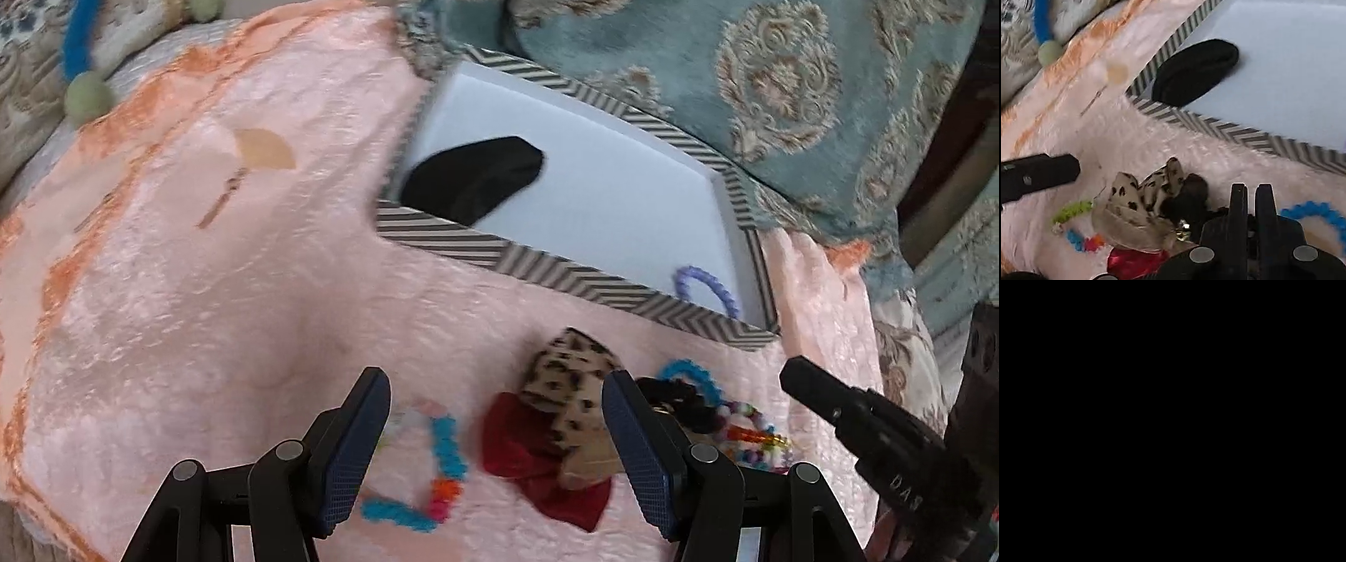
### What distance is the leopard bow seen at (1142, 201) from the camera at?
It's roughly 20.4 centimetres from the lens.

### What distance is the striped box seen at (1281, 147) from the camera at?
It's roughly 21.6 centimetres from the lens.

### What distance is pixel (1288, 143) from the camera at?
It's roughly 20.4 centimetres from the lens.

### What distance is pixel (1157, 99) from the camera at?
It's roughly 32.1 centimetres from the lens.

